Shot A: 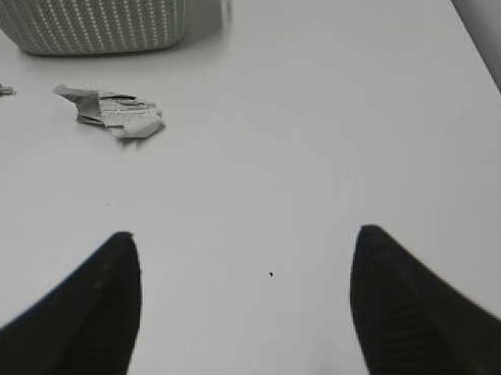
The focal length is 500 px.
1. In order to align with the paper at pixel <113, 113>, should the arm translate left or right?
left
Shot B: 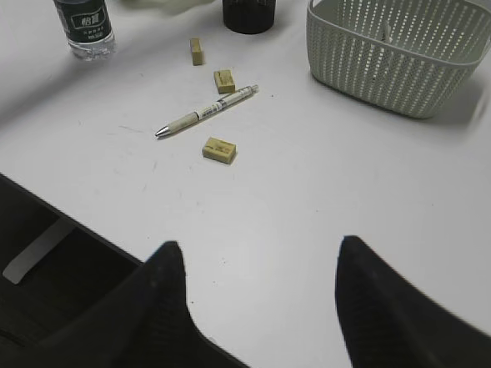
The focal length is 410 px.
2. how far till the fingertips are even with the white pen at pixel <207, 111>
37.9 cm
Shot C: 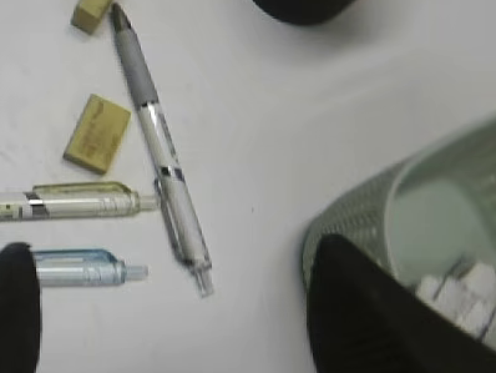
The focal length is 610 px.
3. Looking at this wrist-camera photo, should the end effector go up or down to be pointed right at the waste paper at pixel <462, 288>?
down
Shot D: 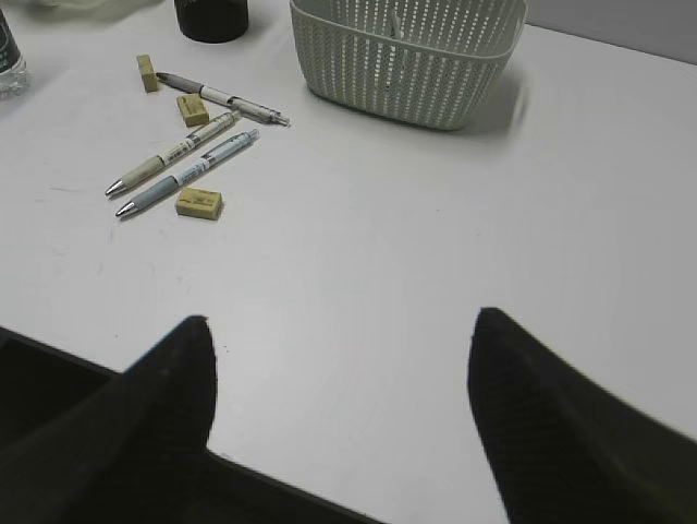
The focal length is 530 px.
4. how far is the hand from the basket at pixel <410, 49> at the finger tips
37.9 cm
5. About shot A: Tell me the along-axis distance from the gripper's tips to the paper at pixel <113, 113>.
32.8 cm
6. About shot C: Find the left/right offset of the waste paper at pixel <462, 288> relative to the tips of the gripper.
right by 14.6 cm
